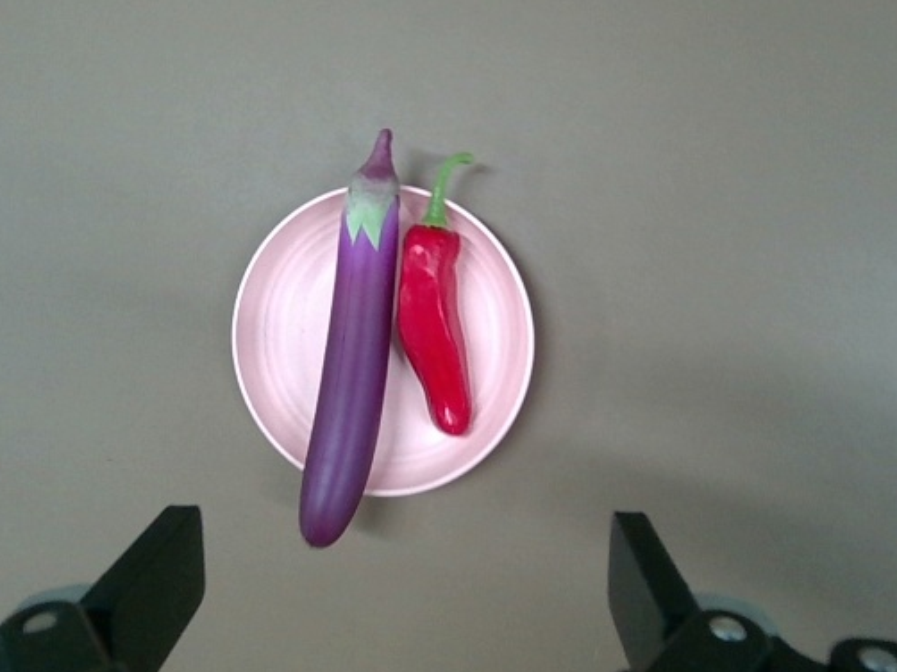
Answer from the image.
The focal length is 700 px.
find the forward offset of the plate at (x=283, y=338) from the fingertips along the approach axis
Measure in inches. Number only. 12.0
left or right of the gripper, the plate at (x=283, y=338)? left
